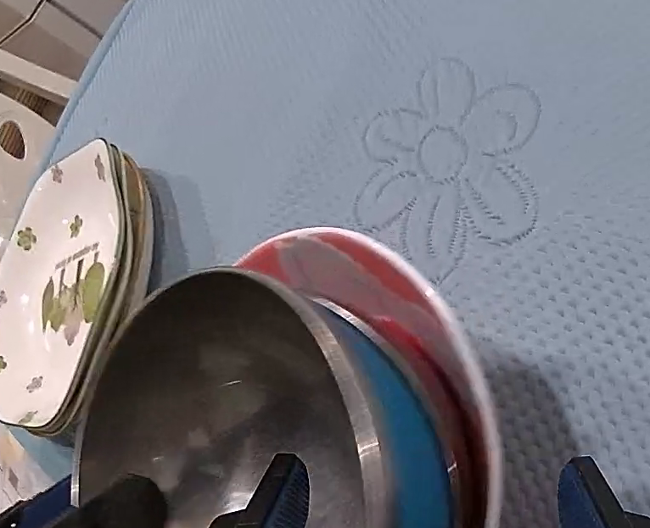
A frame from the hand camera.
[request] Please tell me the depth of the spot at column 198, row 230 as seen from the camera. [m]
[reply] 0.288 metres.
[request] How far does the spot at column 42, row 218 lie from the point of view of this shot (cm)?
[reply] 35.1 centimetres.
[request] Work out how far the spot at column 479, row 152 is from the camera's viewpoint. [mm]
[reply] 204 millimetres.
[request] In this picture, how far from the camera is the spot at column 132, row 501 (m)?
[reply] 0.115 metres.
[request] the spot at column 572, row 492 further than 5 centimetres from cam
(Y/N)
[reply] Y.
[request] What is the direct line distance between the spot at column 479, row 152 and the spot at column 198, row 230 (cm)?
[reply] 15.9 centimetres.
